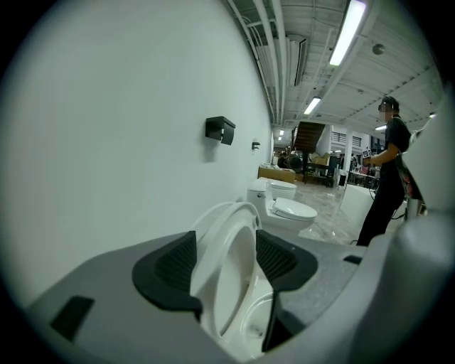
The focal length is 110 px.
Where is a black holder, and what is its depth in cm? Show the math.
Position in the image: (221, 130)
Endpoints: (216, 140), (222, 116)
Span in pixels = sqrt((222 - 216)^2 + (140 - 116)^2) = 25 px
Physical span: about 11.9 cm
Depth = focal length * physical span / span in pixels = 110 * 11.9 / 25 = 52.4 cm
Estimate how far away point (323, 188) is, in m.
2.917
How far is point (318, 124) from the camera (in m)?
3.285
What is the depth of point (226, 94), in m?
0.618
